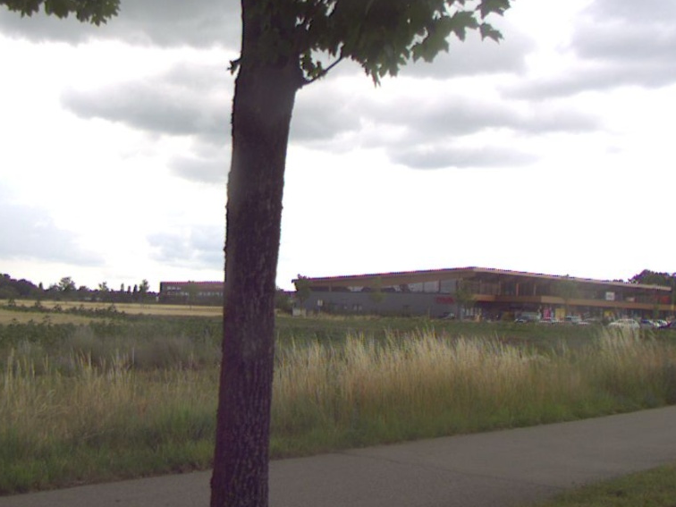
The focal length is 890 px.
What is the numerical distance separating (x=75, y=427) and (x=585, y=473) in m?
4.88

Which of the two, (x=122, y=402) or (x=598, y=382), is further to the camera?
(x=598, y=382)

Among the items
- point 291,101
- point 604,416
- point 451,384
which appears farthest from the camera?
point 604,416

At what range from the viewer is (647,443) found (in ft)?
36.6

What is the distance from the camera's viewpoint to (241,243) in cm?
336

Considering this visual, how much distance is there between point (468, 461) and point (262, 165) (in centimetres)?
663

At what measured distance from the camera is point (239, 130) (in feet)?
11.3

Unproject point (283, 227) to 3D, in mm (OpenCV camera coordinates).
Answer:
(-215, -95, 3424)

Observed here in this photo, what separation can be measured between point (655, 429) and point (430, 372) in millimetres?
2874

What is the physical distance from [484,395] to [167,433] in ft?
20.1

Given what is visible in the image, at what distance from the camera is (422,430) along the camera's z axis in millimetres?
11497

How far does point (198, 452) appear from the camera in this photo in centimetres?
849

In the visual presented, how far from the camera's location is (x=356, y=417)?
1054 cm

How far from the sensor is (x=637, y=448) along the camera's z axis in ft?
35.2

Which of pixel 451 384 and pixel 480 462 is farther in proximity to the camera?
pixel 451 384

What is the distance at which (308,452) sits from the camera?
9.52 meters

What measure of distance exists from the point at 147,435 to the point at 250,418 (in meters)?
1.35

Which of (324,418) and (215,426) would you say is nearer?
(215,426)

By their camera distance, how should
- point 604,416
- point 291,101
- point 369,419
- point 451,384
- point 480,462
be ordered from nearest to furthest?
point 291,101 < point 480,462 < point 369,419 < point 451,384 < point 604,416

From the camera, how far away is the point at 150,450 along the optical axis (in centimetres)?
846

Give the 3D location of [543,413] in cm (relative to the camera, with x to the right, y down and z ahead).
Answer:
(290, 227, 1378)

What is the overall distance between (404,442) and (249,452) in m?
2.37

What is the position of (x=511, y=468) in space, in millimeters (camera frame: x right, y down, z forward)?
(1631, 2013, 9031)
